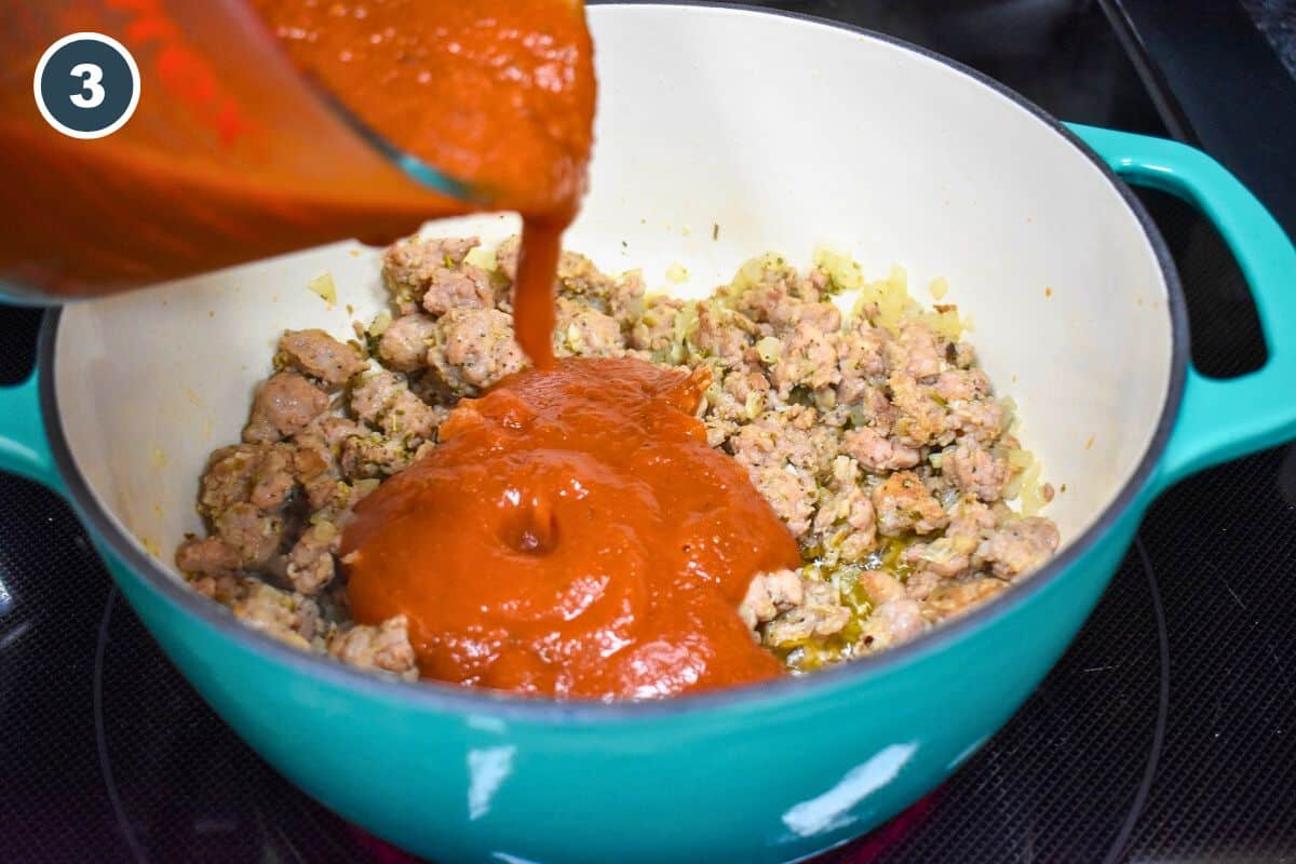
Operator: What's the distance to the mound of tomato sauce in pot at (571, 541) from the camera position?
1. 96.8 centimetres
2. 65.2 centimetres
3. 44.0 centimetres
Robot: 3.
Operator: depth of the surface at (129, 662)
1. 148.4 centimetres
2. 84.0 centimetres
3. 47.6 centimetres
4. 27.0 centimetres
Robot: 3.
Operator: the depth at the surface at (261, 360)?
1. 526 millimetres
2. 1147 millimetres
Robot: 1.
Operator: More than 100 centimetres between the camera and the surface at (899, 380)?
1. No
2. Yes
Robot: 1.
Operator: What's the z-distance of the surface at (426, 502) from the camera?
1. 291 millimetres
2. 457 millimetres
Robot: 2.
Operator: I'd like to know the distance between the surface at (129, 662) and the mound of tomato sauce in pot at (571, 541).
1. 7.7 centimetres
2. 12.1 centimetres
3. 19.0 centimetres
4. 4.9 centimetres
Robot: 2.
